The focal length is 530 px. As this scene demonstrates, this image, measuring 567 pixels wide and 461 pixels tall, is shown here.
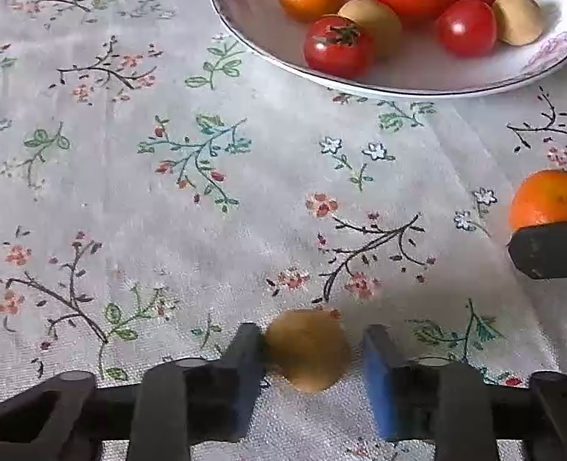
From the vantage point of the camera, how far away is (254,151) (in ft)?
0.71

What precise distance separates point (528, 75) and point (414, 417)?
0.14 m

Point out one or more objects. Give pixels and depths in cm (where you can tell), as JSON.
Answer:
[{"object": "small brown fruit", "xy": [307, 350], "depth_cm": 14.9}, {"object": "white flowered plate", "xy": [460, 87]}]

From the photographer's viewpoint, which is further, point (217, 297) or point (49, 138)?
point (49, 138)

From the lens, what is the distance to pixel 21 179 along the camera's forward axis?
0.695 ft

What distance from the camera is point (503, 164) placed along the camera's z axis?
0.677 ft

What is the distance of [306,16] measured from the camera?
0.24m

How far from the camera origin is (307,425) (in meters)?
0.16

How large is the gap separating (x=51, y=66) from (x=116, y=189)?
0.325 ft

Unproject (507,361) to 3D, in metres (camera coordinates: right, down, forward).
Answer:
(0.074, 0.044, 0.163)

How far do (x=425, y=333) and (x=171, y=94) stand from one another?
151 millimetres

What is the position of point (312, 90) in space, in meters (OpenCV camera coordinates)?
(0.013, -0.063, 0.233)

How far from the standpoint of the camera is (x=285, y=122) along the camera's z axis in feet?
0.73

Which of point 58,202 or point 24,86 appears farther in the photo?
point 24,86

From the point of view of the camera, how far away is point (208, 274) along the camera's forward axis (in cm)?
18.8

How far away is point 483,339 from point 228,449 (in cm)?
9.1

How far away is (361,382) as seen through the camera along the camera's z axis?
163 mm

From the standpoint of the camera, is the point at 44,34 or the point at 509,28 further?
the point at 44,34
